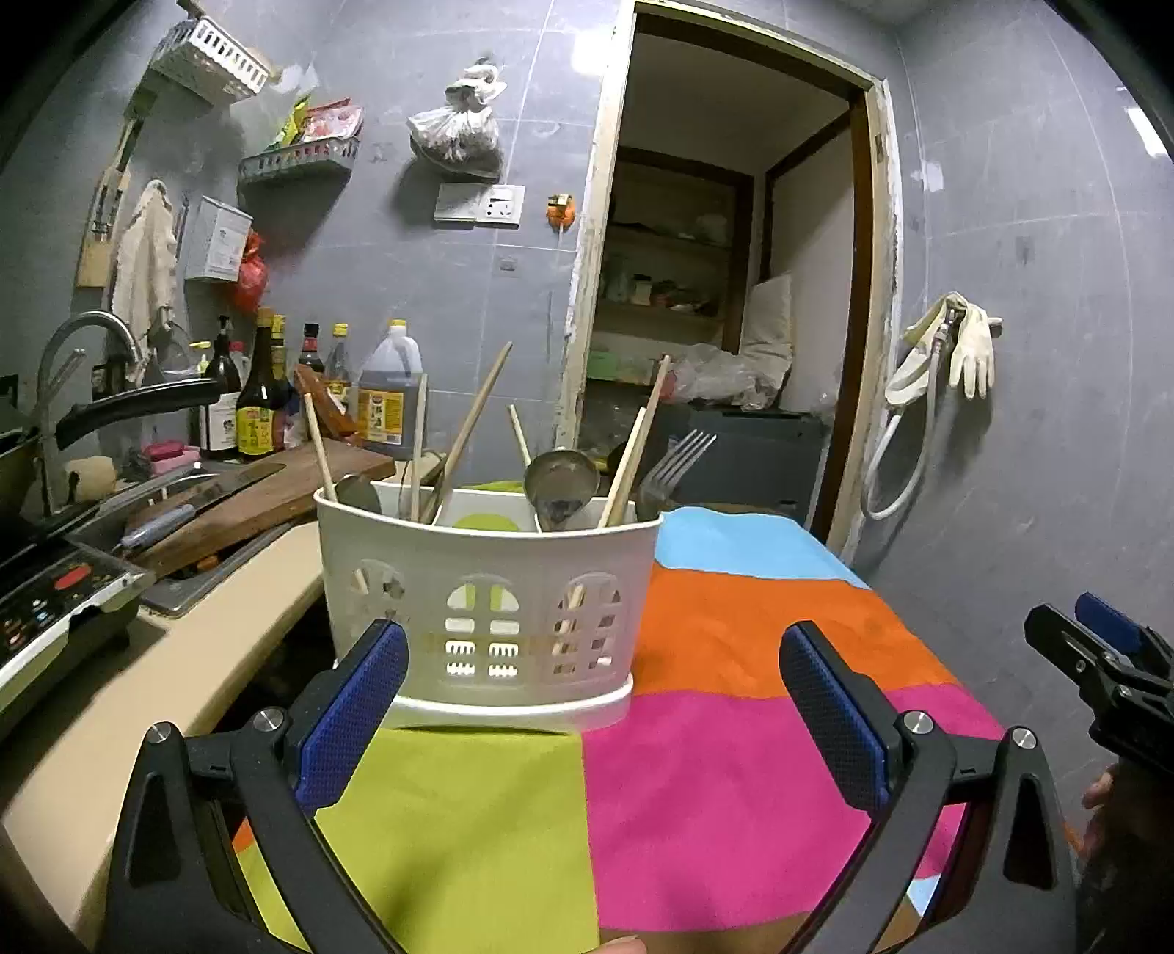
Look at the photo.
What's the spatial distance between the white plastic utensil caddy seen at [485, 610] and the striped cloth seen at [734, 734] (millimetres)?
About 174 mm
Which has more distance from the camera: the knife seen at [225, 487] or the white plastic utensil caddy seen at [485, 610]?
The knife
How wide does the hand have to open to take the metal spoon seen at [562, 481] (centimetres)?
About 4.3 cm
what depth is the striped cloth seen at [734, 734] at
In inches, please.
About 9.6 in
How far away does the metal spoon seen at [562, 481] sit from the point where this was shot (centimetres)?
About 24.9 cm
